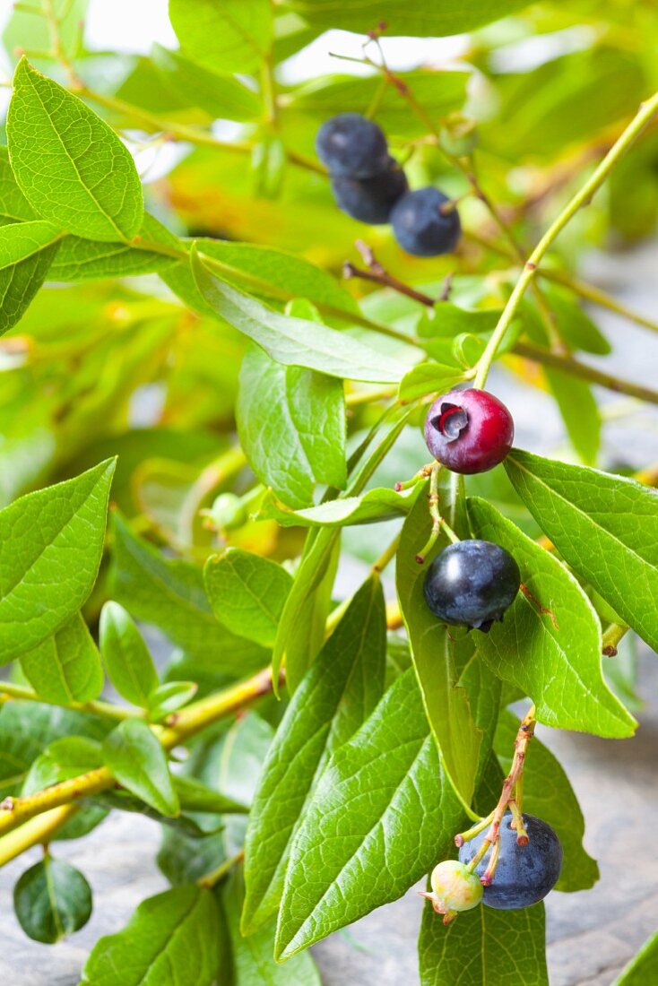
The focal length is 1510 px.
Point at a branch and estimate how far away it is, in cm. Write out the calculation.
Position in the image: (382, 275)
Opposite edges: (345, 260), (433, 306)
Span in pixels = sqrt((433 - 345)^2 + (306 - 260)^2) = 99 px
Actual span: about 1.6 cm
Depth = focal length * actual span / span in pixels = 1510 * 1.6 / 99 = 24.4 cm
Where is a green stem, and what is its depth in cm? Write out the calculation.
Position in the image: (184, 129)
Opposite edges: (75, 91), (324, 173)
Span in pixels = sqrt((324 - 75)^2 + (173 - 91)^2) = 262 px
Actual span: about 4.8 cm
Depth = focal length * actual span / span in pixels = 1510 * 4.8 / 262 = 27.7 cm
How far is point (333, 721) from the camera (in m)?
0.217
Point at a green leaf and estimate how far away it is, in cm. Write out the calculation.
Position in the image: (314, 741)
Opposite edges: (243, 928), (379, 582)
Span in pixels = sqrt((379 - 243)^2 + (928 - 582)^2) = 372 px
Actual span: about 5.3 cm
Depth = focal length * actual span / span in pixels = 1510 * 5.3 / 372 = 21.5 cm
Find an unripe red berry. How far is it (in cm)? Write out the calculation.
Position in the image: (469, 431)
Opposite edges: (425, 421), (513, 439)
Span in pixels = sqrt((513 - 425)^2 + (439 - 421)^2) = 90 px
Actual span: about 1.1 cm
Depth = focal length * actual span / span in pixels = 1510 * 1.1 / 90 = 18.5 cm
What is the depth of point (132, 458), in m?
0.376
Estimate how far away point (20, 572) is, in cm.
20.2
